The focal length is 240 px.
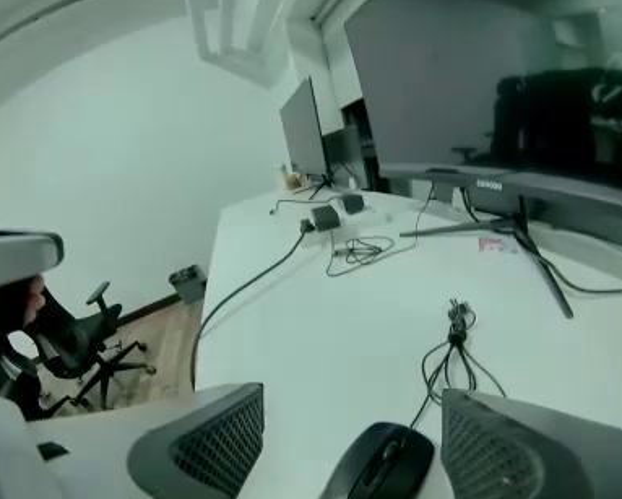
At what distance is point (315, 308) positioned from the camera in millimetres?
341

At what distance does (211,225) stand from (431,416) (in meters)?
2.433

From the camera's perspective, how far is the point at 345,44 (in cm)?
115.8

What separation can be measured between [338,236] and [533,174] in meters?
0.398

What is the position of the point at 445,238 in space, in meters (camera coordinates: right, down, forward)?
(0.248, -0.025, 0.414)

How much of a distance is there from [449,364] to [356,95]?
144.3cm

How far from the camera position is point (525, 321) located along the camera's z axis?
19.3cm

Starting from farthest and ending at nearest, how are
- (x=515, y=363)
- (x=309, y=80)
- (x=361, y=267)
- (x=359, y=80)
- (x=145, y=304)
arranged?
(x=145, y=304), (x=309, y=80), (x=359, y=80), (x=361, y=267), (x=515, y=363)

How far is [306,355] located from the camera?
261mm

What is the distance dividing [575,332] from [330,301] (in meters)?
0.302

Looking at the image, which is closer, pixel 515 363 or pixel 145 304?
pixel 515 363

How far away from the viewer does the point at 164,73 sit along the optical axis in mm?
1840

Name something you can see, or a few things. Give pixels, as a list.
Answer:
- black computer mouse (372, 498)

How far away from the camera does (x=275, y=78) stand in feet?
6.027

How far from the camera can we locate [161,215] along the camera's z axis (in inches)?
84.58

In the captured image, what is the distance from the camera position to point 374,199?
2.647ft

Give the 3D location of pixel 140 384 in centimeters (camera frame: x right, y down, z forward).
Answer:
(-123.4, 90.6, 144.5)

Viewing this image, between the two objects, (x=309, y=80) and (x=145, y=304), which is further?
(x=145, y=304)
